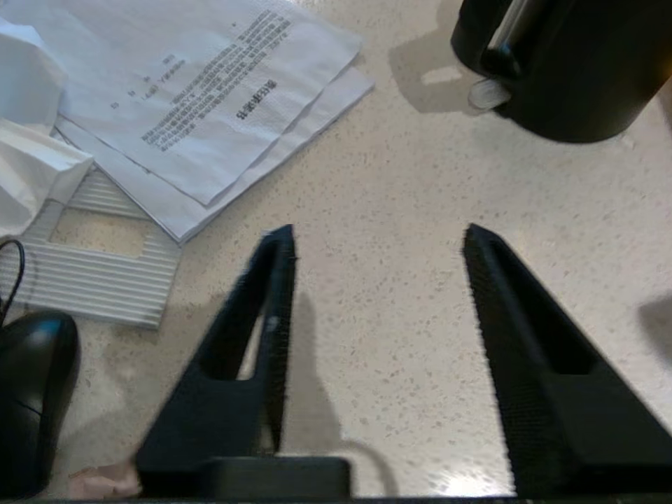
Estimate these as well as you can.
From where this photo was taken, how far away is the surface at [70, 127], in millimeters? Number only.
371
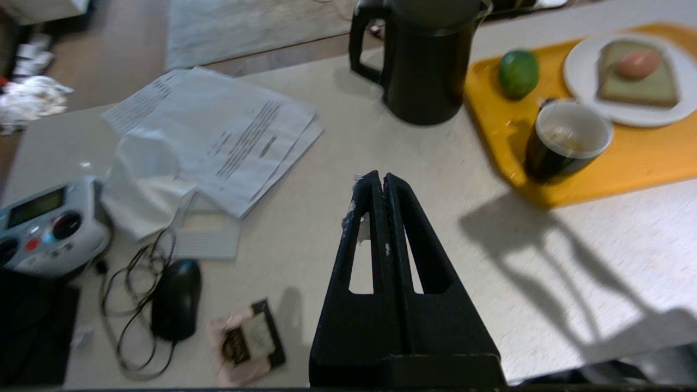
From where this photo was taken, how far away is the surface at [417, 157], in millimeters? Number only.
581
